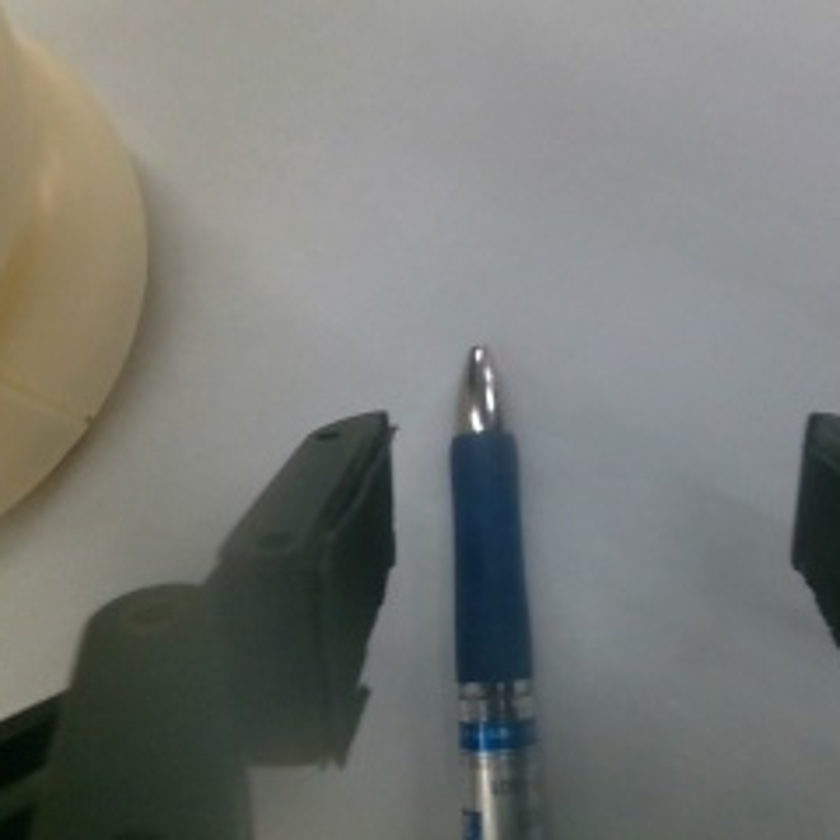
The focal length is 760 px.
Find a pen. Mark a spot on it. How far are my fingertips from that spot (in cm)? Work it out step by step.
Where the fingertips would meet: pixel (587, 463), depth ~ 11.2 cm
Pen: pixel (495, 649), depth ~ 11.5 cm
Ahead = object depth - fingertip depth = 11.5 - 11.2 = 0.3 cm
Right of the fingertips ~ -1.4 cm
Down from the fingertips ~ 2.8 cm
Straight-line distance = sqrt(ahead**2 + right**2 + down**2) = sqrt(0.3**2 + (-1.4)**2 + 2.8**2) = 3.1 cm
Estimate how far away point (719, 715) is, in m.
0.121
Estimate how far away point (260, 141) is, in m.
0.148
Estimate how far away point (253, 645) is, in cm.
6.7
